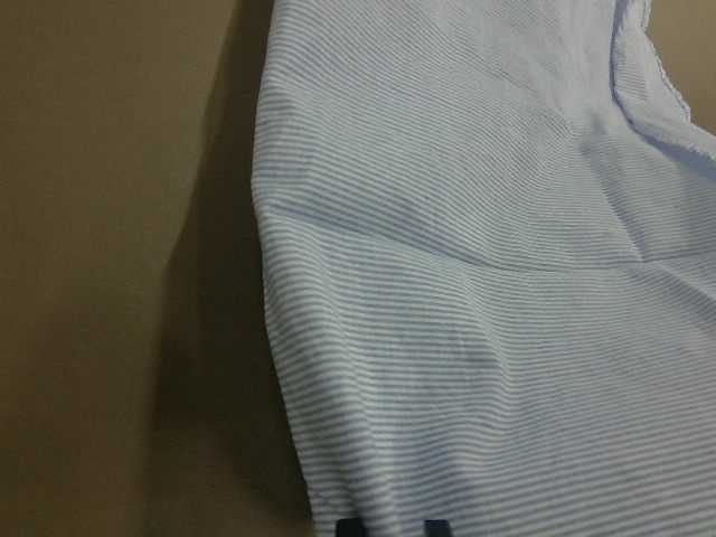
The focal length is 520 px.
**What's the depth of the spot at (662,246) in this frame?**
267 millimeters.

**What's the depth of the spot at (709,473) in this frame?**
169 millimeters.

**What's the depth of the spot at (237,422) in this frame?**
178 millimeters.

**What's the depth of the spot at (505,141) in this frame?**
270 millimeters.

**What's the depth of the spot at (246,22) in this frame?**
201 millimeters.

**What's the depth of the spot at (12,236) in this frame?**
146 millimeters.

